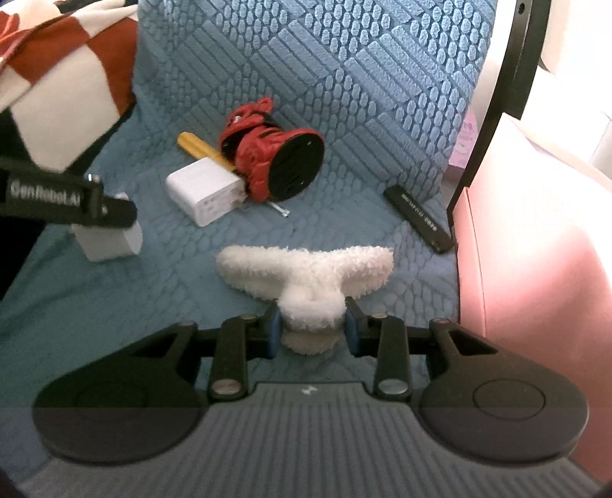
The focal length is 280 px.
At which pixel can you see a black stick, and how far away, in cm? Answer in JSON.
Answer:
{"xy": [419, 218], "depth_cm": 25.7}

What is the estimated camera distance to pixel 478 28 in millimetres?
149

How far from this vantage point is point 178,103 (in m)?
0.258

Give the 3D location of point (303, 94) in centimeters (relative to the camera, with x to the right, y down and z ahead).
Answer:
(-0.8, -13.9, 23.6)

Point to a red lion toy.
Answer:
(268, 156)

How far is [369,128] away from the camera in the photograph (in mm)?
241

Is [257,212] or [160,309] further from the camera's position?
[257,212]

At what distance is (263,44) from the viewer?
0.693 ft

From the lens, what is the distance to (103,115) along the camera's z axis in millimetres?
234

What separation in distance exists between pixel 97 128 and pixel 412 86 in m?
0.332

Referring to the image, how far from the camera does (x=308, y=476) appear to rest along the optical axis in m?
0.034

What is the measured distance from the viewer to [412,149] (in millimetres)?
243

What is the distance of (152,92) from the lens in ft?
0.815

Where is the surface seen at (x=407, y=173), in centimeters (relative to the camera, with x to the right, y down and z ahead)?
(9.3, -7.0, 26.1)

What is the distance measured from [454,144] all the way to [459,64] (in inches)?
3.00

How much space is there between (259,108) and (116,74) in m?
0.195

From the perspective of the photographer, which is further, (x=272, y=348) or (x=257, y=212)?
(x=257, y=212)

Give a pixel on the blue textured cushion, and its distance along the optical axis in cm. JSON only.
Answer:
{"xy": [363, 96], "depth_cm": 22.4}

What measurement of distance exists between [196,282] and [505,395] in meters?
0.213

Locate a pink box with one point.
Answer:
[535, 249]

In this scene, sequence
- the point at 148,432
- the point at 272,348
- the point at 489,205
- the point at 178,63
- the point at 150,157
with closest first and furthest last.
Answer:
the point at 148,432 → the point at 272,348 → the point at 489,205 → the point at 178,63 → the point at 150,157
